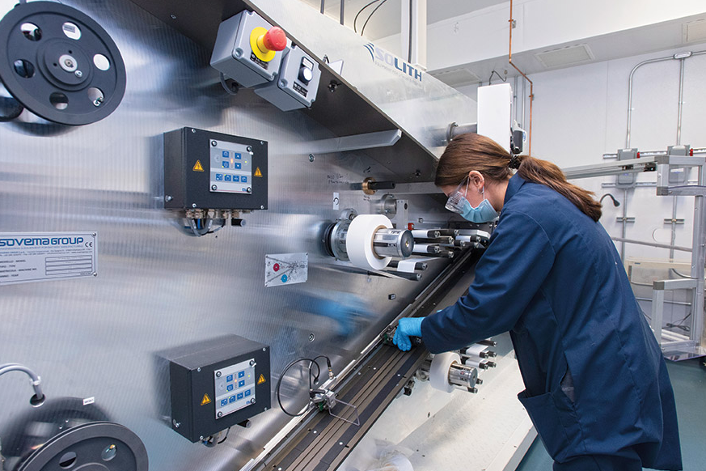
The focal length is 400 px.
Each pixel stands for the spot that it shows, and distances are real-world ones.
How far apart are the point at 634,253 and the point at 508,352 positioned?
2077mm

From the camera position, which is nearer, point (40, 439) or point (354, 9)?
point (40, 439)

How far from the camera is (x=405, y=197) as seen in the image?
161cm

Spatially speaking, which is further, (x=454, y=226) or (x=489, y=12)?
(x=489, y=12)

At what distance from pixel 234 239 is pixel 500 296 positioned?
2.28 feet

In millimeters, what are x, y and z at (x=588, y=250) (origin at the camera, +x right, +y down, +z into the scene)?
(596, 39, 1025)

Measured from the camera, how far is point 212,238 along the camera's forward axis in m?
0.97

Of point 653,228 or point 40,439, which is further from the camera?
point 653,228

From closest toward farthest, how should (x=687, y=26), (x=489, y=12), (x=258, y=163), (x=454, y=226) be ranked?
(x=258, y=163), (x=454, y=226), (x=687, y=26), (x=489, y=12)

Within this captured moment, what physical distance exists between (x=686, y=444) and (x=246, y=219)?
2564 millimetres

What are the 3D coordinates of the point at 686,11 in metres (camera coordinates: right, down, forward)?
(2.32, -1.55, 2.86)

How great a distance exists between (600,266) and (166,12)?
3.87 feet

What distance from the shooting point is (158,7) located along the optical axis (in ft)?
2.74

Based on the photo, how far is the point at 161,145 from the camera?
2.89ft

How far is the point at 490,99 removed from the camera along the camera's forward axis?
1463 millimetres

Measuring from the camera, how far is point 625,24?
309 cm

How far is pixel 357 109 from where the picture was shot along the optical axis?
1.12m

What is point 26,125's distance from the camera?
0.69m

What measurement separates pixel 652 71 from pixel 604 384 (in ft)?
12.2

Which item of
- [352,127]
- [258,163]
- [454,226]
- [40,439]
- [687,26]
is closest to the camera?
[40,439]

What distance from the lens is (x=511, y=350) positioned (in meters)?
2.68

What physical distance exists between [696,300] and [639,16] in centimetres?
219

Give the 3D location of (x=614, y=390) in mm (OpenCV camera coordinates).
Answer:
(642, 382, 988)
